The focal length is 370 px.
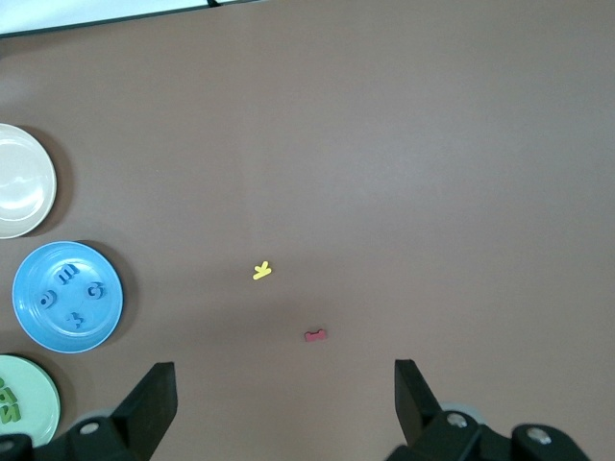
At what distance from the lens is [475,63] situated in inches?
23.71

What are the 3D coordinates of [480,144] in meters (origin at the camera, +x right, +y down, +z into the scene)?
(0.283, -0.145, 0.610)

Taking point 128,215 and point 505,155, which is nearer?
point 505,155

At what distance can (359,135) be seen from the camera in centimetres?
62.1

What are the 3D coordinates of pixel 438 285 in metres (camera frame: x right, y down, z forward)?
(0.219, 0.091, 0.630)

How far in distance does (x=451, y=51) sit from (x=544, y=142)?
214 mm

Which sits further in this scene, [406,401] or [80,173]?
[80,173]

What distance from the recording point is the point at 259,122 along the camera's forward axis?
629 mm

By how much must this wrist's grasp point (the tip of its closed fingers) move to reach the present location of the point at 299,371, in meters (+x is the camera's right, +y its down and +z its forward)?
(-0.007, 0.185, 0.488)

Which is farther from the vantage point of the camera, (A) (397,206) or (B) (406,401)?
(A) (397,206)

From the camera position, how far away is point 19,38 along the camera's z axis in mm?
643

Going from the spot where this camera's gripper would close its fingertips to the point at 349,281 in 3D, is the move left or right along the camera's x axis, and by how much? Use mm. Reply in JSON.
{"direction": "right", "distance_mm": 79}

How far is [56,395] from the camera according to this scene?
0.66 meters

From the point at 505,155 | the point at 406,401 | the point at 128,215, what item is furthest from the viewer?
the point at 128,215

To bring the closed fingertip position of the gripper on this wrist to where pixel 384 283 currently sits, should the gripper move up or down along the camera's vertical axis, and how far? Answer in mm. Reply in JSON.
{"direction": "down", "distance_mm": 29}

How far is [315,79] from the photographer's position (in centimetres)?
61.9

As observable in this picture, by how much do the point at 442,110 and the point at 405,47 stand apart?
0.12 m

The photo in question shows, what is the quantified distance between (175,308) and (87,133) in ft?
1.13

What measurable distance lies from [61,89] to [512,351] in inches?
35.54

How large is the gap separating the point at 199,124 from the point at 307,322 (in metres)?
0.39

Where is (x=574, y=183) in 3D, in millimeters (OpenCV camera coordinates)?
(435, -79, 605)

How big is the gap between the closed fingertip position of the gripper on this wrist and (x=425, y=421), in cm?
7.0

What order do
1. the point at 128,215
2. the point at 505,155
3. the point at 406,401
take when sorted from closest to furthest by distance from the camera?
the point at 406,401
the point at 505,155
the point at 128,215

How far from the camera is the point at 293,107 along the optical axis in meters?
0.62

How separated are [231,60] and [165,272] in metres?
0.38

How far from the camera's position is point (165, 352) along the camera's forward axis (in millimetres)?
663

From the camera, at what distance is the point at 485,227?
0.62 meters
